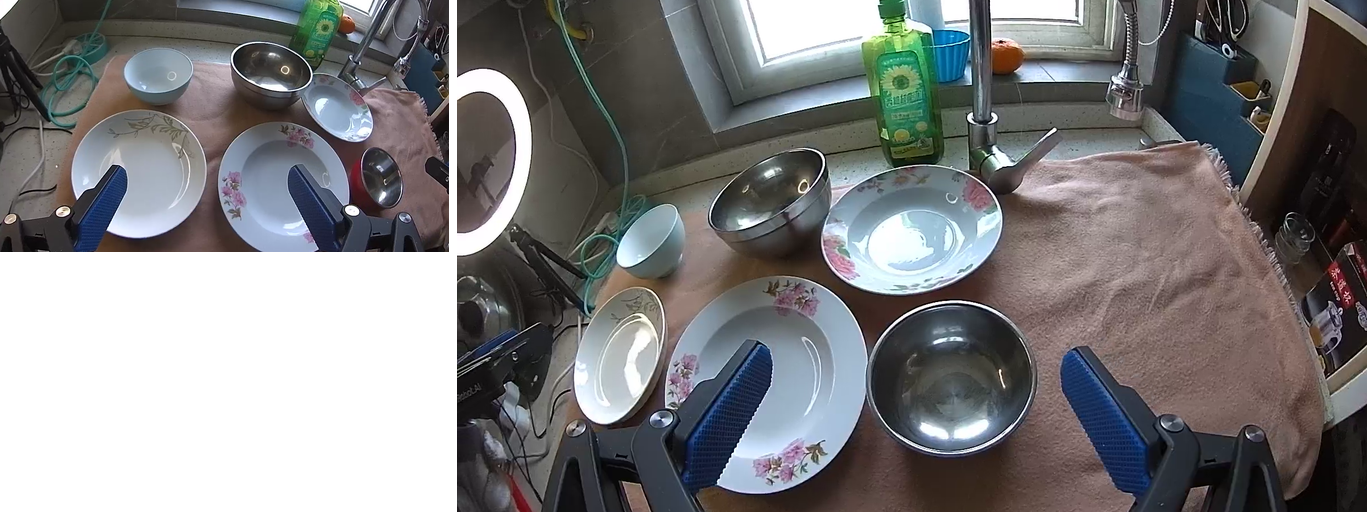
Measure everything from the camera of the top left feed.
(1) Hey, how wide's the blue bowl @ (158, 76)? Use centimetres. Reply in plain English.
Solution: Something like 10.7 cm.
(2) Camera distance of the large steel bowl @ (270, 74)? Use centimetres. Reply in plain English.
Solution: Roughly 38.2 cm from the viewpoint.
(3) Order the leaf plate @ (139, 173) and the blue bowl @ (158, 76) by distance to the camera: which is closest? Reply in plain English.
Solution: It's the leaf plate.
